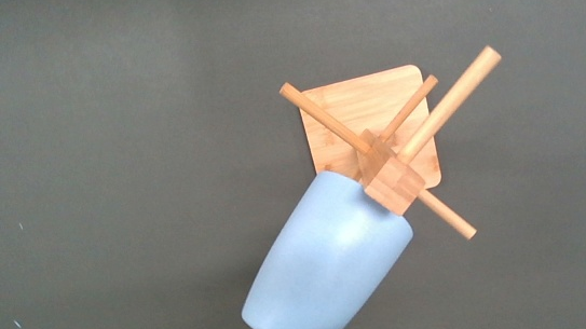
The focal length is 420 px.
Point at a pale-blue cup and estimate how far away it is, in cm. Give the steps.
Location: (341, 241)
Edge pixels: (278, 237), (367, 299)
Span in pixels = sqrt((367 - 278)**2 + (299 - 237)**2) = 108 px
Physical span ~ 6.9 cm
Depth = focal length * physical span / span in pixels = 420 * 6.9 / 108 = 26.8 cm
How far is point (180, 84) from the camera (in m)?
0.540
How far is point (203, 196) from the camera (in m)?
0.574
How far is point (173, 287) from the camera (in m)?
0.603
